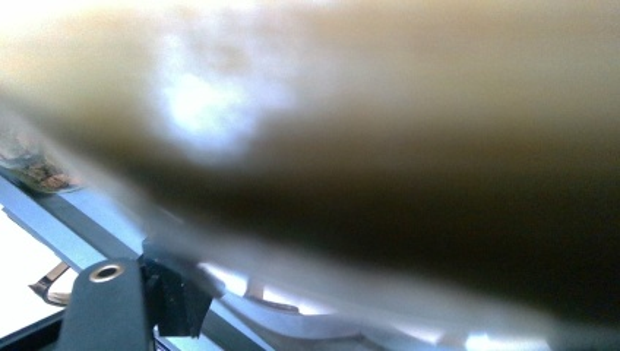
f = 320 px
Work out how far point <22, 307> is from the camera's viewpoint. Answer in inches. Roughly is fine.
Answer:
7 inches
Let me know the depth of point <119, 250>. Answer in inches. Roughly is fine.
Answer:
6 inches
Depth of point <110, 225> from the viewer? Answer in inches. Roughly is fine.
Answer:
7 inches
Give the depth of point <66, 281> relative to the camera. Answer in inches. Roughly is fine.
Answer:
7 inches
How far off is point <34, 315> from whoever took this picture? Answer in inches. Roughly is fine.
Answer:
7 inches
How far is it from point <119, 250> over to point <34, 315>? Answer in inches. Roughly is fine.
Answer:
3 inches
